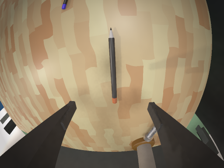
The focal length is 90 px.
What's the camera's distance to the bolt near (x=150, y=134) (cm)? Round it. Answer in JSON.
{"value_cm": 22}
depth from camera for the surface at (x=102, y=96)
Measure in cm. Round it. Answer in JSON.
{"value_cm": 19}
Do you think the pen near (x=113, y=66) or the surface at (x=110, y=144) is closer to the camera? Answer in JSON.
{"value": "pen near (x=113, y=66)"}
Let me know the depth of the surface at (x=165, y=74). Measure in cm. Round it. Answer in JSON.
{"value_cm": 16}
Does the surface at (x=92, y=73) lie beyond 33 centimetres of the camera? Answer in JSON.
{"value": false}
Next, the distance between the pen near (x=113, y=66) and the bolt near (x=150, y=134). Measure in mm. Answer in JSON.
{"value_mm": 223}
